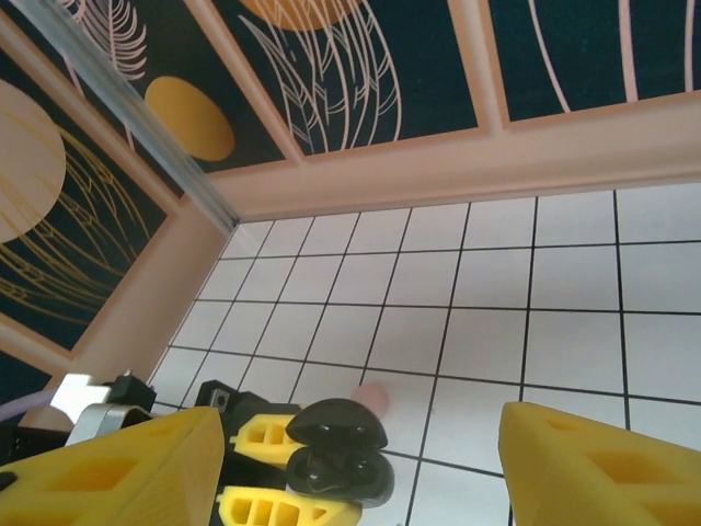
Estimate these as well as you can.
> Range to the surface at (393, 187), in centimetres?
77 cm or so.
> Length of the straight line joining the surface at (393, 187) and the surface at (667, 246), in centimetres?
roughly 41 cm
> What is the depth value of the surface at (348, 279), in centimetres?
The camera is 70 cm from the surface at (348, 279).
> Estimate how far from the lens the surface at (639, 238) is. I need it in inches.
Depth: 21 in.
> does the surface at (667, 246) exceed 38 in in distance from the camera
no
